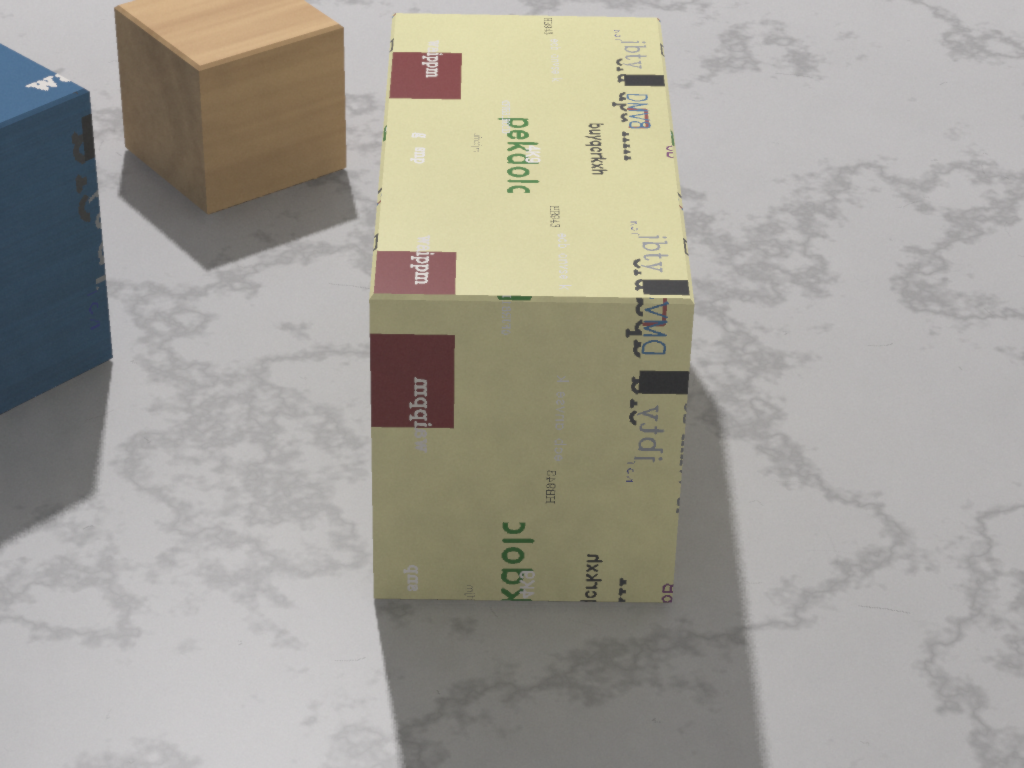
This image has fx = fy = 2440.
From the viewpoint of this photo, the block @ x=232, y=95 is 60.1 centimeters away.
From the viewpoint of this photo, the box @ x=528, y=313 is 45.3 centimeters away.
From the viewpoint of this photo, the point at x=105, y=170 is 63.3 centimeters away.
